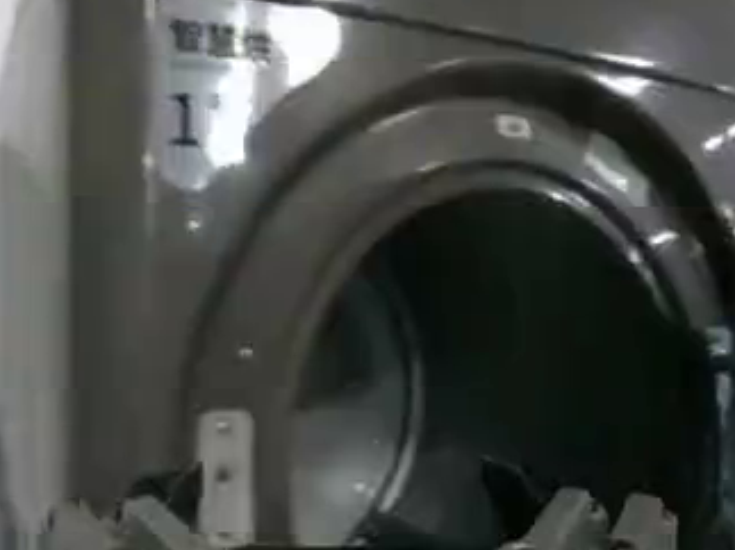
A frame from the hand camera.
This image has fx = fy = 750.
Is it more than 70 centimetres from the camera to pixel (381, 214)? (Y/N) N
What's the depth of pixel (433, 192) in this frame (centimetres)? 53.4 centimetres
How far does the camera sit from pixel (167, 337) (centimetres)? 44.0 centimetres
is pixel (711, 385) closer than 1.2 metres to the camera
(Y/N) Y
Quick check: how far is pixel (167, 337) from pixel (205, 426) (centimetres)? 5.8 centimetres
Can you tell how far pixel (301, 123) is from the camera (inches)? 19.1 inches
